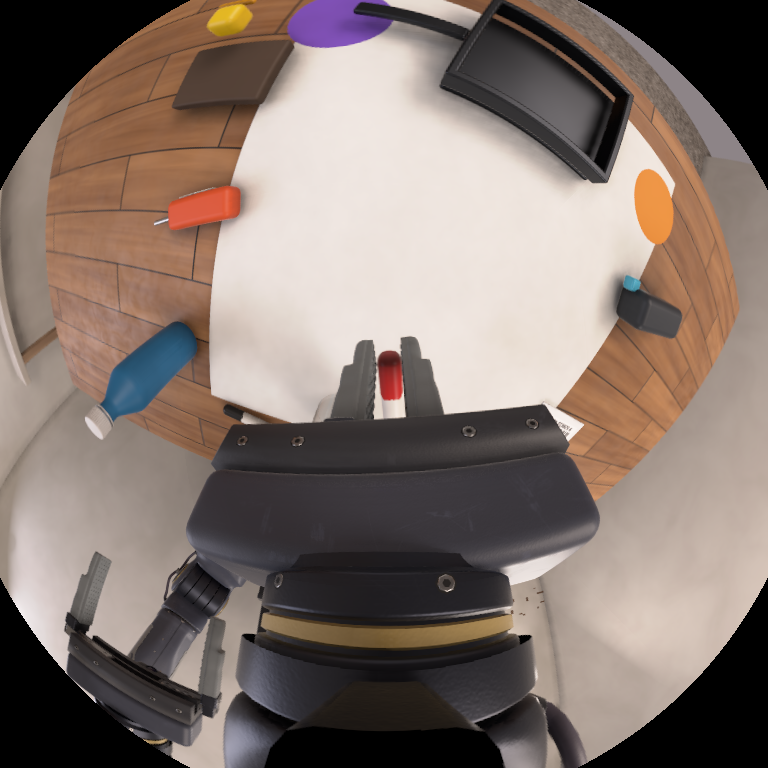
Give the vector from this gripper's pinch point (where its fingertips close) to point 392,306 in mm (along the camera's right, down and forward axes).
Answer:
(6, -60, 97)

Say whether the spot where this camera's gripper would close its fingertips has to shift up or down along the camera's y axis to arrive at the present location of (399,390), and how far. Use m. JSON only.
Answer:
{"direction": "down", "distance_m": 0.025}

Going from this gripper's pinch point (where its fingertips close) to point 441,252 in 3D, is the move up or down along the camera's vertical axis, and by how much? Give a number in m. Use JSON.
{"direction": "up", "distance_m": 0.108}

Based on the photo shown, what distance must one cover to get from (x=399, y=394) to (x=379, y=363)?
0.028 meters

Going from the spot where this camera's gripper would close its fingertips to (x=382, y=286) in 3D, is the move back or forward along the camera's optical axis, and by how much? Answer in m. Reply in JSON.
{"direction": "forward", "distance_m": 0.085}

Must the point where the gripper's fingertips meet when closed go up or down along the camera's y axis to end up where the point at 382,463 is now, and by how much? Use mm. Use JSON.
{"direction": "down", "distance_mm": 41}

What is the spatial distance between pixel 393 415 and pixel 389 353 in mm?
49

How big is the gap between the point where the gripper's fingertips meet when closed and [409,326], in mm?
120

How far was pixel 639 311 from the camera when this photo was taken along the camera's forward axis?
0.638 feet

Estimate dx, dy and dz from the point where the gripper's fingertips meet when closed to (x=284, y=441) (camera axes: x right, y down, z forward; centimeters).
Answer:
(-3.3, 3.8, -8.8)

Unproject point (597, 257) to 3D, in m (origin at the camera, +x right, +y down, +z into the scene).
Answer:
(0.254, -0.150, 0.208)

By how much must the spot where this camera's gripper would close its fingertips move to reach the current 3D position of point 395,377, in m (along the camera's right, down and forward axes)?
(0.005, 0.016, 0.009)

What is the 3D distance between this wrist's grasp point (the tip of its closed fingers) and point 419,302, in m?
0.118

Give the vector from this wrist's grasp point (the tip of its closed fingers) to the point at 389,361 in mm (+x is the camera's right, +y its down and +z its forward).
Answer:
(1, 6, 3)

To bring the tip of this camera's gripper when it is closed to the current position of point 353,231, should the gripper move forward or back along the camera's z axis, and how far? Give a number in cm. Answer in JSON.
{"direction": "forward", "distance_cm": 5.2}

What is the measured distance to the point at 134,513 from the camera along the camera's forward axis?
2.239 ft

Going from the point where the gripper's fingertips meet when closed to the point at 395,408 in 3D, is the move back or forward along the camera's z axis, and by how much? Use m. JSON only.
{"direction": "forward", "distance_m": 0.026}

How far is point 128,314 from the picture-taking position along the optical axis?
248mm

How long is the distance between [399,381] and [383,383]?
1.1 cm

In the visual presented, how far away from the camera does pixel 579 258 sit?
0.697ft
